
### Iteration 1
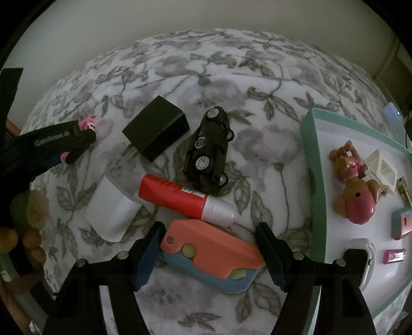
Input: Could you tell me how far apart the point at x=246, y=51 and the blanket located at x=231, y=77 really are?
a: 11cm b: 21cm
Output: a
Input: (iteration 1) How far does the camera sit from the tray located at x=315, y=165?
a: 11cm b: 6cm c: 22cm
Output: a
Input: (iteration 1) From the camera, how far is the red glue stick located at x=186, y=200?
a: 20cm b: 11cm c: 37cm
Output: b

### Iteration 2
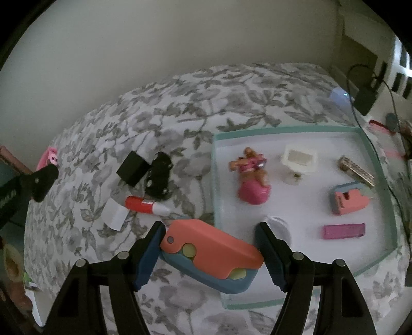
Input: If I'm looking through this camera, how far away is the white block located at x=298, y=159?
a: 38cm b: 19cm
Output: b
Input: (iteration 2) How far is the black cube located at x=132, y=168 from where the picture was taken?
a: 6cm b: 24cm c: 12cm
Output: b
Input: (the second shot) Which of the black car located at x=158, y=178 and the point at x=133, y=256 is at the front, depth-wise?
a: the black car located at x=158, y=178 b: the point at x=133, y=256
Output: b
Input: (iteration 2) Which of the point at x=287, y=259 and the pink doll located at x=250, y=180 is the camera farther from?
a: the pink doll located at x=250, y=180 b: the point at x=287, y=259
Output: a
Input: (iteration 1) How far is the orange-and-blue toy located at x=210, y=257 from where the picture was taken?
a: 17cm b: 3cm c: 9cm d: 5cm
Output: c
